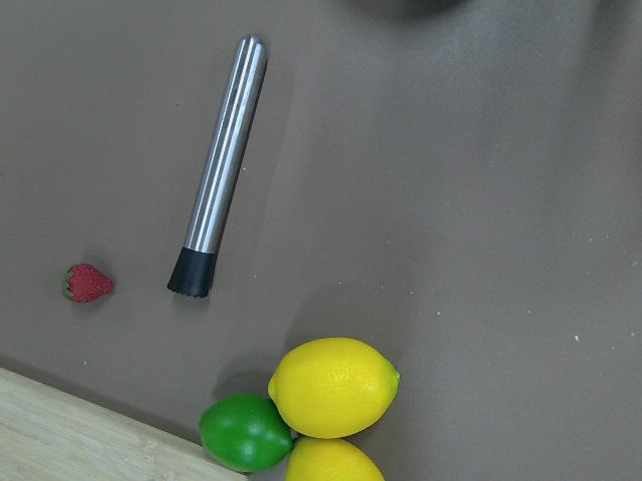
Check if the spot at (535, 409) is closer to camera than the spot at (68, 76). Return JSON. Answer: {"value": true}
From the camera, how far is the spot at (545, 25) in cm? Return JSON. Answer: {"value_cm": 33.7}
How far apart, point to point, are the spot at (535, 409) and the spot at (483, 147) in cm? Return JSON. Answer: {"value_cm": 19.5}
Could you estimate how far the spot at (373, 102) is from the camera in cm? Return JSON. Answer: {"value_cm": 35.8}
How far into the scene is the spot at (483, 147), counting from the camera in cm? Return JSON. Answer: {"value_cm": 34.4}
Compute the depth of the spot at (492, 164) in camera coordinates. Answer in cm. Return JSON. Answer: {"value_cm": 34.3}
